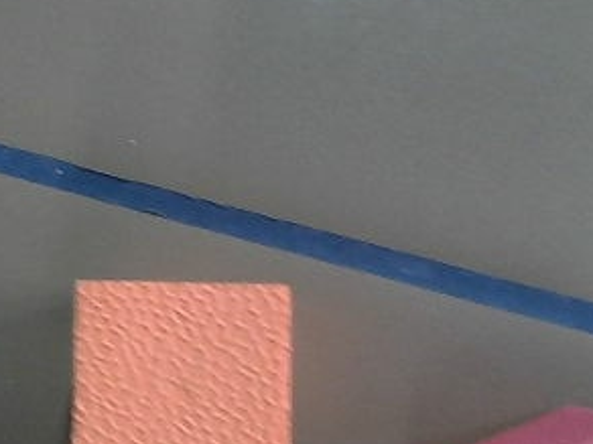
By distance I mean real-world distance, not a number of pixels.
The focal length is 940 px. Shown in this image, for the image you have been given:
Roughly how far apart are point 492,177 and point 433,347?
0.197 feet

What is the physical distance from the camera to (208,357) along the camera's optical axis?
0.832 ft

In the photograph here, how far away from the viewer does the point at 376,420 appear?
312 millimetres

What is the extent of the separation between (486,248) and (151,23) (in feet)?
0.447

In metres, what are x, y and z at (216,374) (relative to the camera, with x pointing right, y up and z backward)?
(-0.022, -0.041, -0.253)

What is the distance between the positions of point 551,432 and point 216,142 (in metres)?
0.141

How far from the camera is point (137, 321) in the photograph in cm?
25.4

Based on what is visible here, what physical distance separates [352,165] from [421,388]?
3.07 inches

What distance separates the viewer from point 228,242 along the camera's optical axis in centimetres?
31.7

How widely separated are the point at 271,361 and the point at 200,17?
133 millimetres

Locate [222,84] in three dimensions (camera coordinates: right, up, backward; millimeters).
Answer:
(-25, 47, -324)

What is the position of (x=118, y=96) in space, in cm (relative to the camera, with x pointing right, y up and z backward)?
(-6.1, 4.3, -32.2)

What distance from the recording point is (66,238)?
31.5 cm

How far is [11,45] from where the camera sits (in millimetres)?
322

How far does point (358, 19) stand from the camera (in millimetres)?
329

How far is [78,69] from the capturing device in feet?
1.057

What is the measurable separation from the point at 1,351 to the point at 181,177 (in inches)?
3.38

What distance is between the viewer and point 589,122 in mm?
328
